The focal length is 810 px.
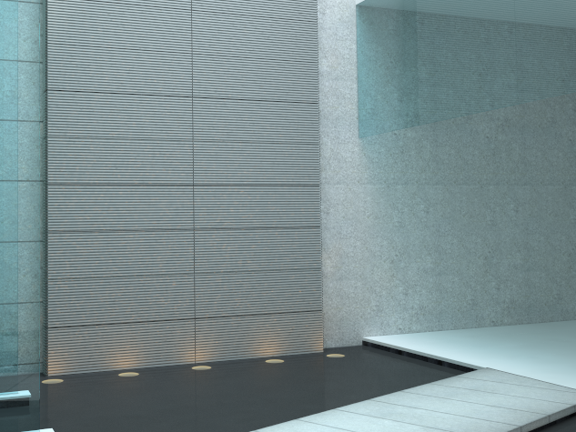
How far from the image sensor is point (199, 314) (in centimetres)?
564

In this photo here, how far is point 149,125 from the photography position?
5.53 meters

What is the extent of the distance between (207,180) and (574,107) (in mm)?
3646

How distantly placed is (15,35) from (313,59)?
2.90m

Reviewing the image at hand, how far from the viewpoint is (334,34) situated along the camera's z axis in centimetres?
634

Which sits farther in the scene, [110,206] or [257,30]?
[257,30]

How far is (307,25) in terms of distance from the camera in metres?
6.03

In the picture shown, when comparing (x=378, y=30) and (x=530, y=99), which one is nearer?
(x=530, y=99)

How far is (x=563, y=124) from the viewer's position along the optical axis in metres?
7.27

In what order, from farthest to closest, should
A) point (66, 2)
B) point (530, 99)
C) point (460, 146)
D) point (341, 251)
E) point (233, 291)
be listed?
point (460, 146), point (341, 251), point (233, 291), point (66, 2), point (530, 99)

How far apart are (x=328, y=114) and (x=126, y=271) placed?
203 cm

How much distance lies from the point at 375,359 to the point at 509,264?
1926 millimetres

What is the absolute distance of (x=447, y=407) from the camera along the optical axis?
3.93m

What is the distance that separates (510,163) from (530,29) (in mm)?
2577

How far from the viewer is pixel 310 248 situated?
6.02 metres

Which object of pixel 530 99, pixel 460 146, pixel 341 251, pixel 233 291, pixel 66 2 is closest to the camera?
pixel 530 99

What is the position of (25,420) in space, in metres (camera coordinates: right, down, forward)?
(-1.14, 0.89, 3.54)

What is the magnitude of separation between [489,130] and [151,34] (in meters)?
3.07

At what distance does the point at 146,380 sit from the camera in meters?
5.05

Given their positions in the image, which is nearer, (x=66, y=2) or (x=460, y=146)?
(x=66, y=2)

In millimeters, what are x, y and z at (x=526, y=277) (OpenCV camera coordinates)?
(2072, 535, 7062)

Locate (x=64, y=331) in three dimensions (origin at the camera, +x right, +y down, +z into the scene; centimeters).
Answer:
(-146, 75, 527)

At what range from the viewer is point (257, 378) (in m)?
5.06
